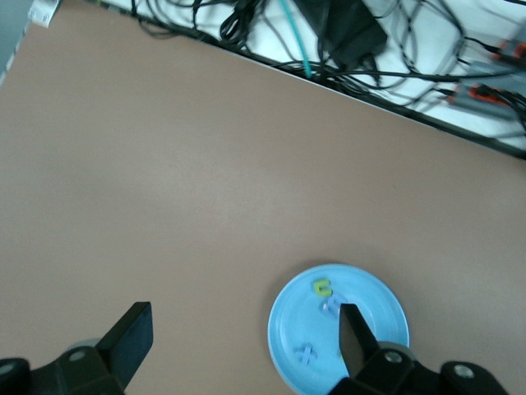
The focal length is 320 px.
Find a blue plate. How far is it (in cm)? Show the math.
Location: (304, 322)
Opposite edges: (272, 358), (389, 289)
Span in pixels = √((389 - 272)² + (358 - 289)²) = 136 px
Actual span ≈ 19.7 cm
Depth = focal length · actual span / span in pixels = 320 · 19.7 / 136 = 46.4 cm
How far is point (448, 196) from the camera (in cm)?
48.0
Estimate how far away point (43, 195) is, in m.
0.565
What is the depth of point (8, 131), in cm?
58.7
